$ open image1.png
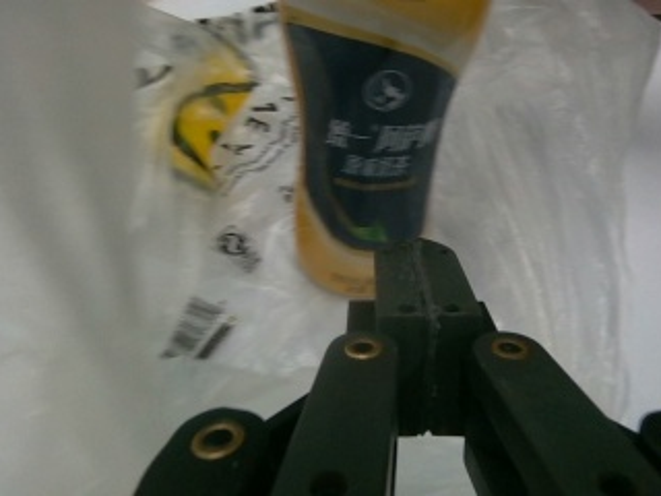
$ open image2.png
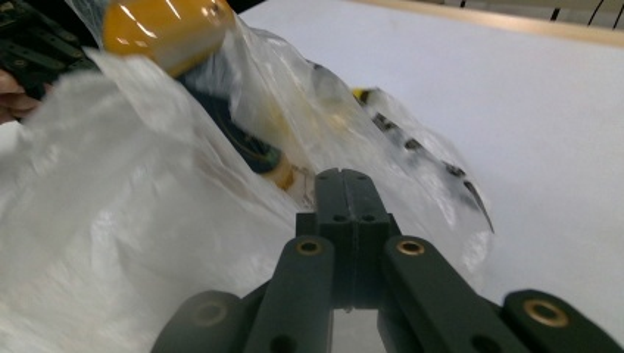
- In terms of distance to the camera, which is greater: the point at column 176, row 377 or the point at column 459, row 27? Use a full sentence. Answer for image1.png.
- Looking at the point at column 176, row 377 and the point at column 459, row 27, the one further back is the point at column 176, row 377.
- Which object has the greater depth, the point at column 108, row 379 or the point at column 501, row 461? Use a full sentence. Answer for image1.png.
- Ranking the point at column 108, row 379 and the point at column 501, row 461 by depth, the farther comes out as the point at column 108, row 379.
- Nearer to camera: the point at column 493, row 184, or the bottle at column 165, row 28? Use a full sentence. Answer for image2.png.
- Checking the point at column 493, row 184 against the bottle at column 165, row 28, the one with less depth is the bottle at column 165, row 28.
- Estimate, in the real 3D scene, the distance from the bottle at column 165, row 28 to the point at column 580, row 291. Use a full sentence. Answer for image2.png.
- A straight line from the bottle at column 165, row 28 to the point at column 580, row 291 would be 21.0 cm long.
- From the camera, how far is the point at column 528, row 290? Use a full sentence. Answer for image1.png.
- The range from the camera to the point at column 528, row 290 is 19.8 cm.
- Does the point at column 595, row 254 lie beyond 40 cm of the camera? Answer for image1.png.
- No
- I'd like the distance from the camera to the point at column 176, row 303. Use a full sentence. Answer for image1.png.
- The camera sees the point at column 176, row 303 at a depth of 18.8 cm.
